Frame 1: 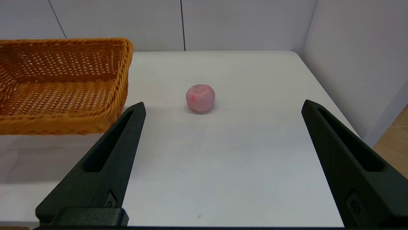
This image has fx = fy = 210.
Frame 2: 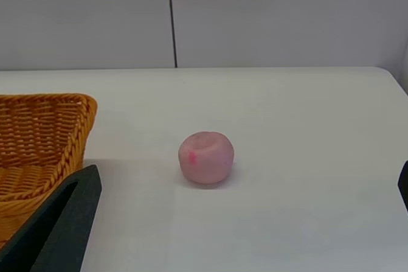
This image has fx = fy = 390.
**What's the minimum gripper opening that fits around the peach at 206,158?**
0.058 metres

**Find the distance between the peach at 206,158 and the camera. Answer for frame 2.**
0.401 metres

